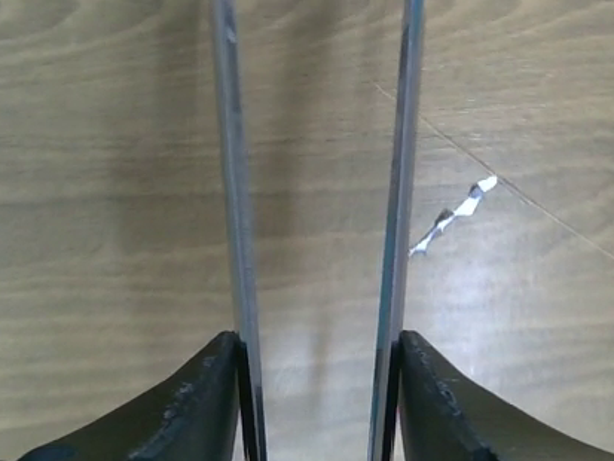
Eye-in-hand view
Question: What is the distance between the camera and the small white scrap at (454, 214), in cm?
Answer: About 20.7 cm.

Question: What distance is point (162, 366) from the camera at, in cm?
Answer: About 20.7 cm.

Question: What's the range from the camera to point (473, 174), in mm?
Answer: About 205 mm.

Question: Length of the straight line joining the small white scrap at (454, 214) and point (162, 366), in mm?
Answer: About 118 mm.

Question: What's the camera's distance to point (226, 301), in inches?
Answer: About 8.1 in.

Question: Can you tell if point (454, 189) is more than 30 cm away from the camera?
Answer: No.

